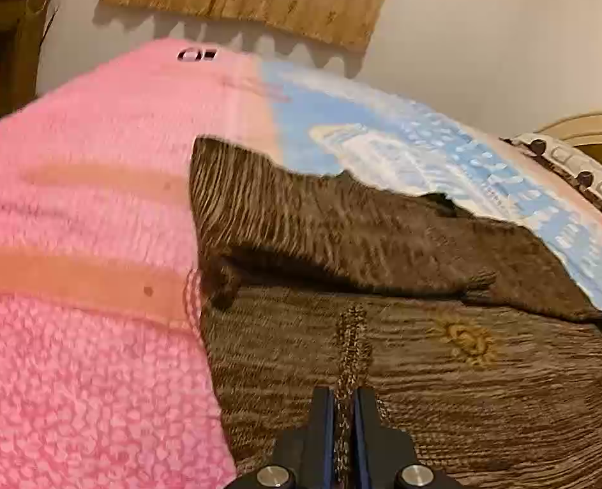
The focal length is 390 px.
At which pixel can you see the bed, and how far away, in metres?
(15,369), 0.121 metres

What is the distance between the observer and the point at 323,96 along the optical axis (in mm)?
848

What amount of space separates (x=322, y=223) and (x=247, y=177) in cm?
7.0

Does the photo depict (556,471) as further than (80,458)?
Yes

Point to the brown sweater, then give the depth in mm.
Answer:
(494, 388), 203 mm

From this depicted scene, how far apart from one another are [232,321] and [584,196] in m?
1.46

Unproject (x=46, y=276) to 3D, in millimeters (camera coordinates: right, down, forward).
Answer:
(-128, 11, 167)

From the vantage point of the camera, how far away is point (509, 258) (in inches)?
14.53

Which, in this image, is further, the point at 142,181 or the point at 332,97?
the point at 332,97

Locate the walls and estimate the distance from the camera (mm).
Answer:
(513, 5), 1939 mm

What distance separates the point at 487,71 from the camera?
2.22 meters

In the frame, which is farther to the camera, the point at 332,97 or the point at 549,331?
the point at 332,97

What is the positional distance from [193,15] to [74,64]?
0.72 metres

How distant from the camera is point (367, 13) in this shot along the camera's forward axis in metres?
1.91

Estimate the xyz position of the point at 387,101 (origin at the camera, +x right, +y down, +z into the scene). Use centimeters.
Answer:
(26.1, -46.0, 116.8)

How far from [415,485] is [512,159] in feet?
4.32

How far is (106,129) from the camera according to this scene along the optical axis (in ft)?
1.11

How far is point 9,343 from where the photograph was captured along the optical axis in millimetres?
129

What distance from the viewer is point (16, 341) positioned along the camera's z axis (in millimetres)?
131

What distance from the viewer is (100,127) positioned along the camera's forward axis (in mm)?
338
